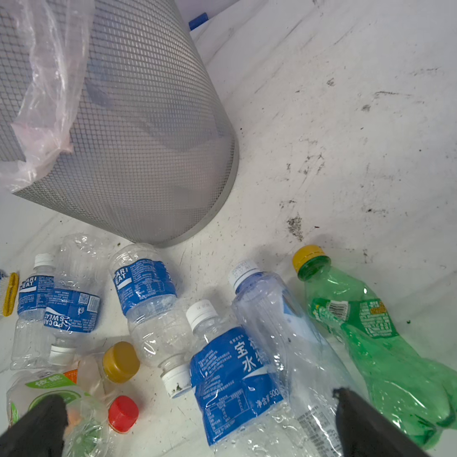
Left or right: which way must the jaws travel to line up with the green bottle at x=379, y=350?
Right.

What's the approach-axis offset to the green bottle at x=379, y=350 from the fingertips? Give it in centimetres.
About 7.5 cm.

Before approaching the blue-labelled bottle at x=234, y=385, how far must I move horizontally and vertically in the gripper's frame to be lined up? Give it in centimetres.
Right by 3.5 cm / down by 12.5 cm.

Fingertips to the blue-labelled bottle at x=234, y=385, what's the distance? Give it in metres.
About 0.168 m.

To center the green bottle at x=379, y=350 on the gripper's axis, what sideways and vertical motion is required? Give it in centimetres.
Right by 12.3 cm / down by 5.5 cm.

